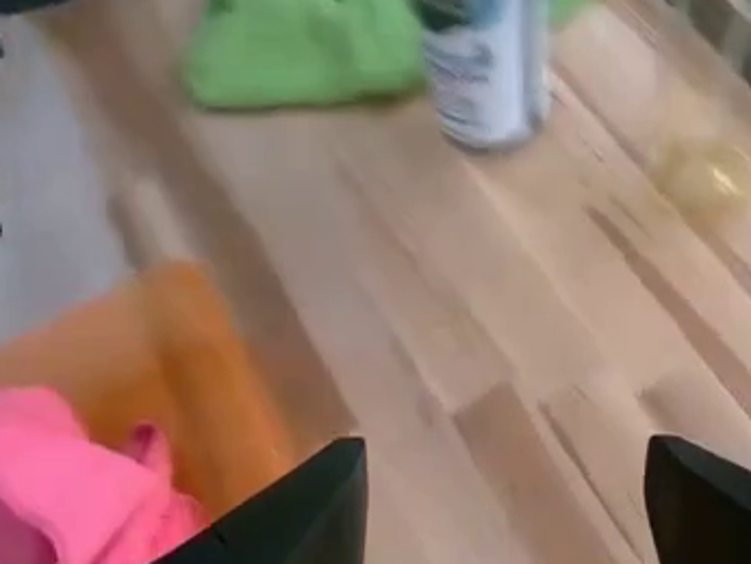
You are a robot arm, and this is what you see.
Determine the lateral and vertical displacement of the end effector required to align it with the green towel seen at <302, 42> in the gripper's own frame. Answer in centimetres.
11 cm left; 8 cm up.
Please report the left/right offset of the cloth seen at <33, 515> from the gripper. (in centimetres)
19 cm left.
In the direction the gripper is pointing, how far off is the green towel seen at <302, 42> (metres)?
0.42 m.
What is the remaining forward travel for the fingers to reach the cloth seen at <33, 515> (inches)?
6 in.
